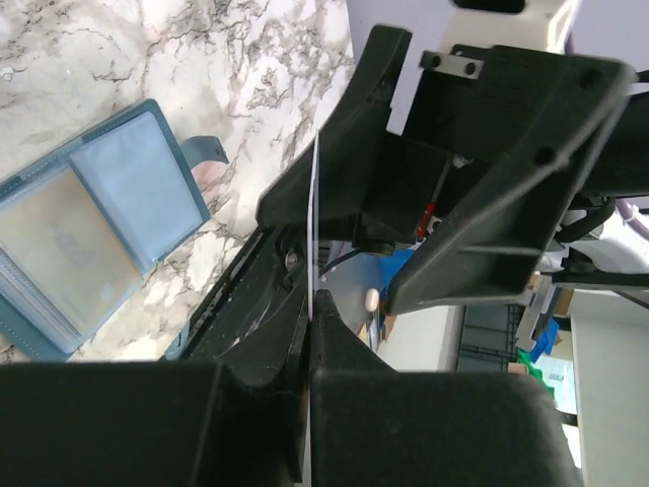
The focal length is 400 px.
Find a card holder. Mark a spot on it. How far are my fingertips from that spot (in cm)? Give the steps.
Where the fingertips would meet: pixel (310, 298), depth ≈ 14.9 cm
Card holder: pixel (102, 208), depth ≈ 24.7 cm
Forward = object depth - fingertip depth = 24.7 - 14.9 = 9.8 cm
Right of the fingertips ≈ -13.4 cm
Down from the fingertips ≈ -4.4 cm
Total distance = sqrt(forward^2 + right^2 + down^2) = sqrt(9.8^2 + (-13.4)^2 + (-4.4)^2) = 17.2 cm
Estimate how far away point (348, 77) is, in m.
0.644
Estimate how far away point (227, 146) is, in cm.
37.5
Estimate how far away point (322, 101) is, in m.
0.565
